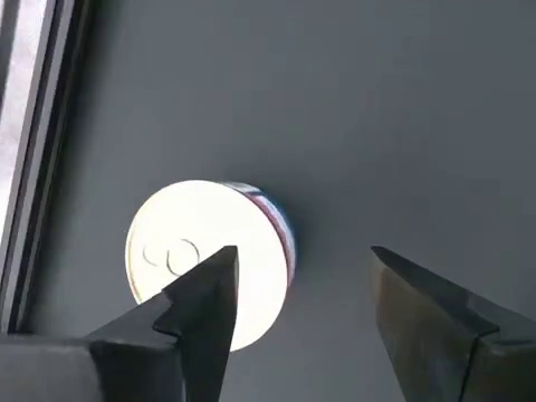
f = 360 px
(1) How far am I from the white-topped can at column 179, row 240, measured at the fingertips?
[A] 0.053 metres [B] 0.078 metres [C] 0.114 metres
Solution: [B] 0.078 metres
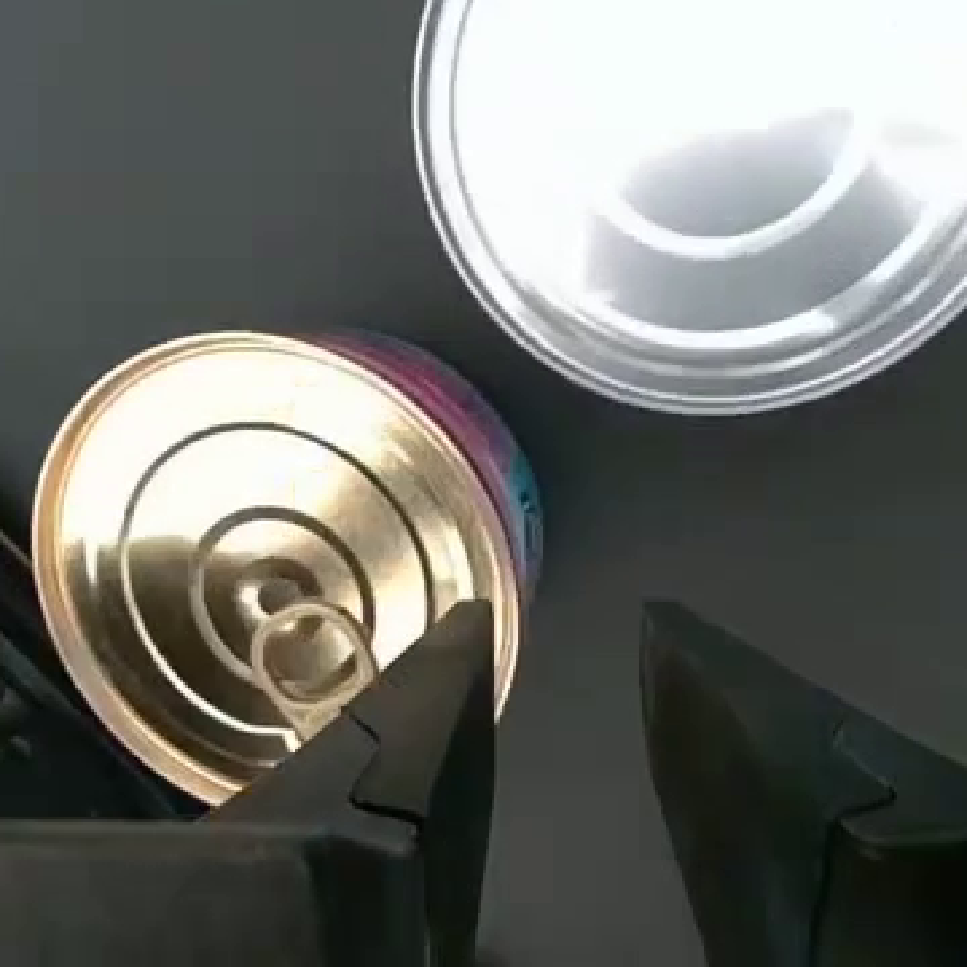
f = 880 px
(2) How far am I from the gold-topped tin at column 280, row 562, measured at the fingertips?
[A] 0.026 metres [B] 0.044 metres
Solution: [B] 0.044 metres
